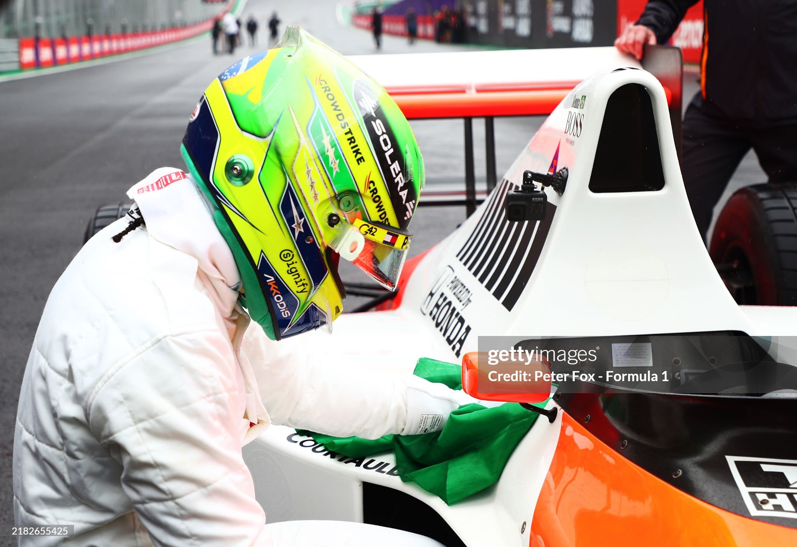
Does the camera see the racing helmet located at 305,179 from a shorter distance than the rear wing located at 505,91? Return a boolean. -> True
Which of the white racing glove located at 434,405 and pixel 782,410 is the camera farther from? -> The white racing glove located at 434,405
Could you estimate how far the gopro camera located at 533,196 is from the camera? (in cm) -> 150 centimeters
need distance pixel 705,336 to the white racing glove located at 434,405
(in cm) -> 34 centimeters
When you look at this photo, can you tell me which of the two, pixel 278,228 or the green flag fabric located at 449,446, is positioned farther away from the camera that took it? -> The green flag fabric located at 449,446
